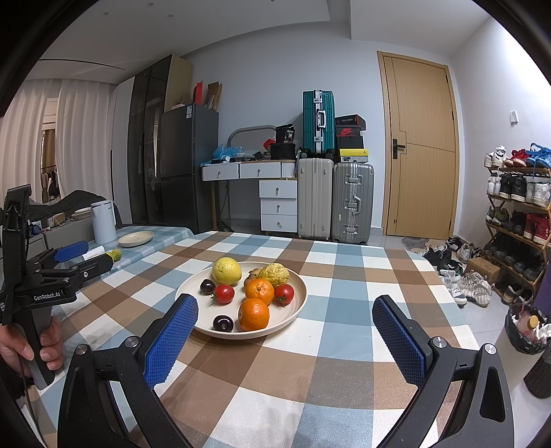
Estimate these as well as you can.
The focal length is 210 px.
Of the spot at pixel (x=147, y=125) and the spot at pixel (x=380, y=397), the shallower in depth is the spot at pixel (x=380, y=397).
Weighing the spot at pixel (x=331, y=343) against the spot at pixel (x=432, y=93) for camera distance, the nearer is the spot at pixel (x=331, y=343).
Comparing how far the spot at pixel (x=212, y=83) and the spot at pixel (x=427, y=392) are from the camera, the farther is the spot at pixel (x=212, y=83).
